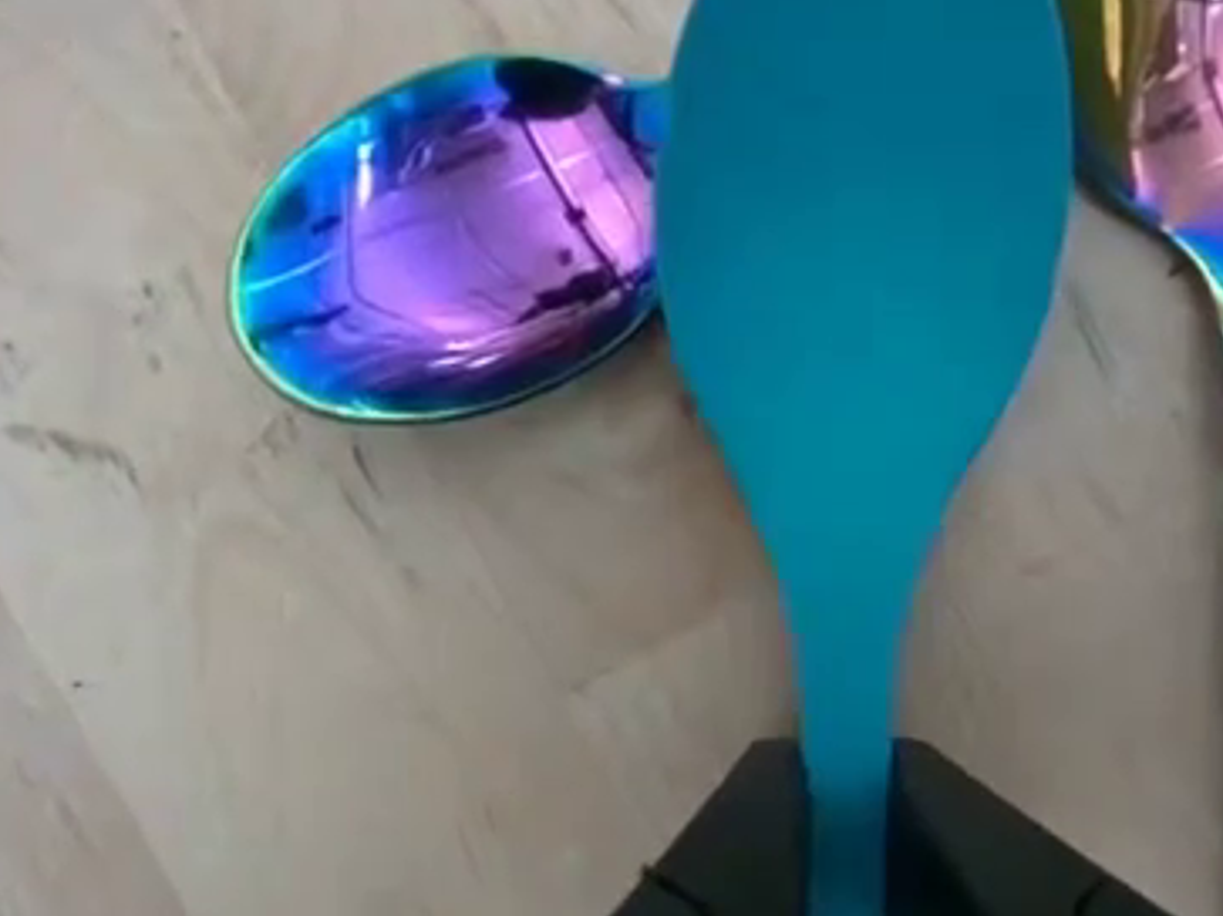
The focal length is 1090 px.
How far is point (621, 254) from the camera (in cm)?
8.0
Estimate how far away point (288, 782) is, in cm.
9.3
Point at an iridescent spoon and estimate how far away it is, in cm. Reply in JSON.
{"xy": [466, 173], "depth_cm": 7.8}
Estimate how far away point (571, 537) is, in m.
0.09
